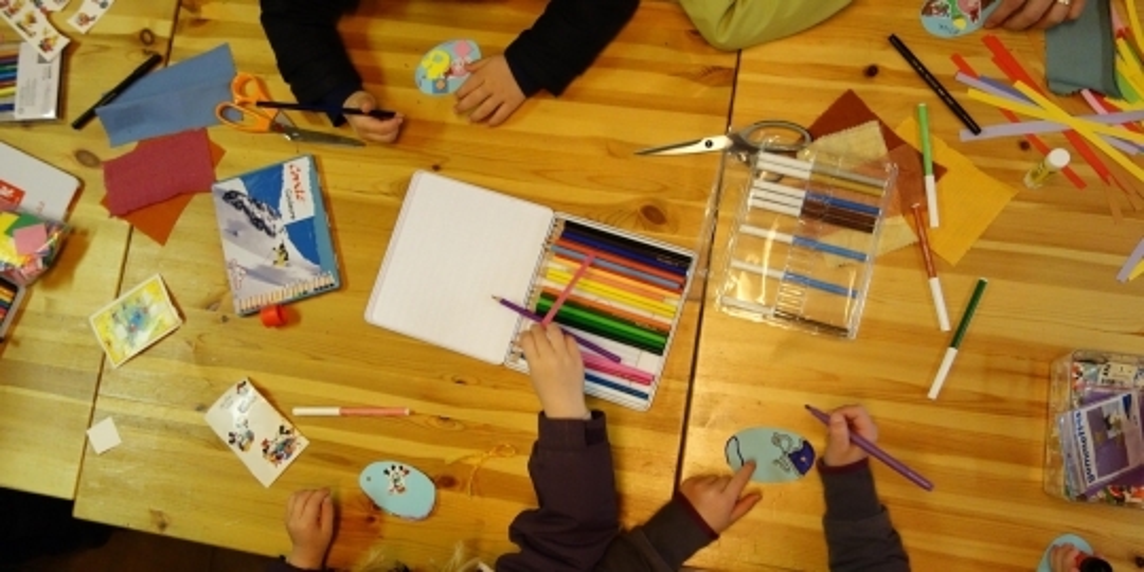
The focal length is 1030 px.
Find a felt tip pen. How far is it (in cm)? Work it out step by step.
Position in the image: (352, 412)
Edge pixels: (295, 412), (412, 412)
Size in the image = 412 - 295 = 117 px
Real size ≈ 13.8 cm
Depth = focal length · real size / size in the image = 1030 · 13.8 / 117 = 121.5 cm
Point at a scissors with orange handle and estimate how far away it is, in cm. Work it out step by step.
Position in the image: (263, 119)
Edge pixels: (223, 102), (363, 145)
Size in the image = √((363 - 223)² + (145 - 102)²) = 146 px
Real size ≈ 18.6 cm
Depth = focal length · real size / size in the image = 1030 · 18.6 / 146 = 131.2 cm
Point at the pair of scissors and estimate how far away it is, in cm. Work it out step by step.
Position in the image: (744, 140)
Edge pixels: (636, 153), (810, 134)
Size in the image = √((810 - 636)² + (153 - 134)²) = 175 px
Real size ≈ 20.4 cm
Depth = focal length · real size / size in the image = 1030 · 20.4 / 175 = 120.1 cm
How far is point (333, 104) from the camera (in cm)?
127.5
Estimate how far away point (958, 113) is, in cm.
117.6
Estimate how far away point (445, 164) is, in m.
1.269
